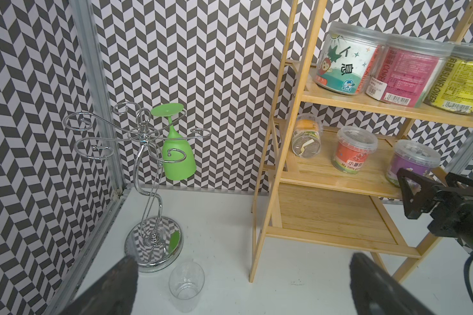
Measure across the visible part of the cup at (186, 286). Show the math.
Physical size ≈ 7.6 cm
Endpoints: (169, 281), (200, 291)
Size in pixels = √((200 − 169)² + (291 − 281)²) = 33 px
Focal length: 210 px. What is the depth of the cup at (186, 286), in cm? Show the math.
Distance = focal length × physical size ÷ size in pixels = 210 × 7.6 ÷ 33 = 48.4 cm
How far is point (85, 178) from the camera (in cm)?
58.5
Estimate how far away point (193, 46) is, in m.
0.558
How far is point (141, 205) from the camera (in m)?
0.674
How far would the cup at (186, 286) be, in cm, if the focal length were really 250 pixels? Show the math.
Distance = focal length × physical size ÷ size in pixels = 250 × 7.6 ÷ 33 = 57.6 cm
